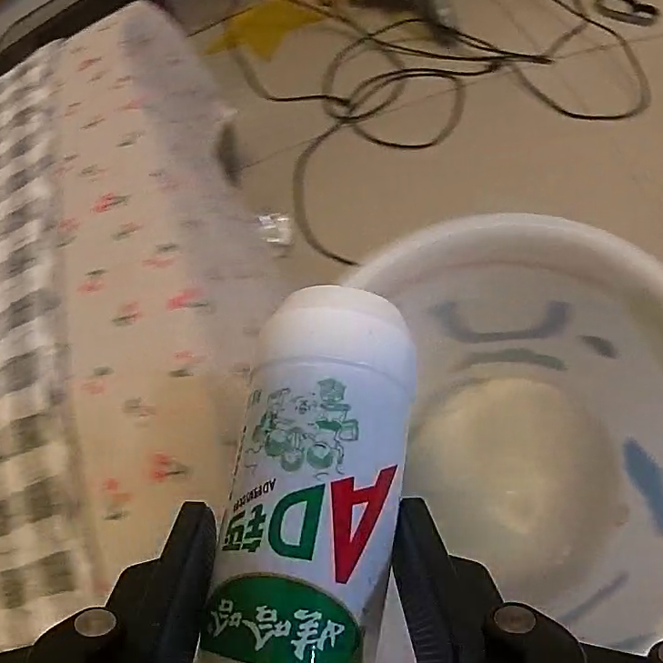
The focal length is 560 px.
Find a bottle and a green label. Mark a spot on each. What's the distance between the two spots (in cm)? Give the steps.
Bottle: pixel (308, 524), depth: about 9.8 cm
Green label: pixel (278, 623), depth: about 8.9 cm
Gap in the image plane: about 1.6 cm
Depth gap = 9.8 - 8.9 = 0.9 cm
Total distance = sqrt(gap in the image plane^2 + depth gap^2) = sqrt(1.6^2 + 0.9^2) = 1.8 cm
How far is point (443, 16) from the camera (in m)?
0.592
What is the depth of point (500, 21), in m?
0.610
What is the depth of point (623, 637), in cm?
16.1
